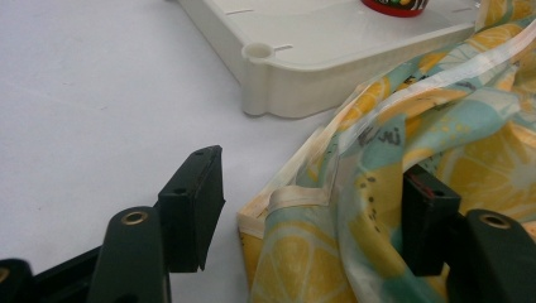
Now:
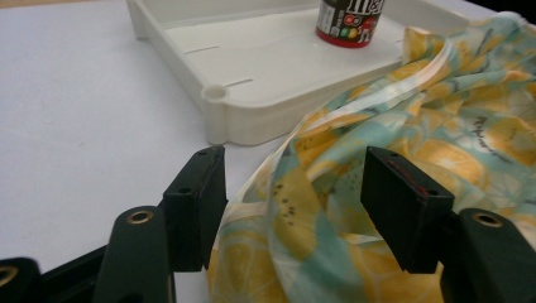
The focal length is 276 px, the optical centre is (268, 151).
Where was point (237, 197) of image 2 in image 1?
[278, 178]
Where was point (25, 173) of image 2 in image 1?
[43, 137]
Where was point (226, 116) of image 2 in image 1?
[269, 81]
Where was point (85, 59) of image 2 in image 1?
[109, 19]
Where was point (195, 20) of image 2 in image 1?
out of view
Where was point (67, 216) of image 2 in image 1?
[86, 187]
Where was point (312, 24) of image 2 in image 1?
out of view
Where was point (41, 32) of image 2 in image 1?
out of view
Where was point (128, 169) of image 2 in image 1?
[154, 138]
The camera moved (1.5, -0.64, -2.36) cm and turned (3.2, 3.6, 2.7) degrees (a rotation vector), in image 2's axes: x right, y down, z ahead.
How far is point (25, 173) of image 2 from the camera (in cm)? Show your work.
Same point in image 1: (43, 137)
Lens distortion: small
Corrected for the turn = (43, 137) rotated by (-3.2, -3.6, -2.7) degrees = (13, 164)
Disparity in x = 13 - 25 = -12 px
Pixels from centre = 13 - 268 = -255 px
Depth = (focal length * move right - pixels from centre * move ahead) / disparity = (276 * 1.5 - (-255) * (-2.36)) / (-12) = (414 - 601.8) / (-12) = -187.8 / (-12) = 15.7 cm
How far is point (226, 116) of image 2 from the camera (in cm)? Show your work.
Same point in image 1: (269, 81)
Lens distortion: small
Corrected for the turn = (269, 81) rotated by (-3.2, -3.6, -2.7) degrees = (249, 98)
Disparity in x = 249 - 226 = 23 px
Pixels from centre = 249 - 268 = -19 px
Depth = (focal length * move right - pixels from centre * move ahead) / disparity = (276 * 1.5 - (-19) * (-2.36)) / 23 = (414 - 44.84) / 23 = 369.16 / 23 = 16.1 cm
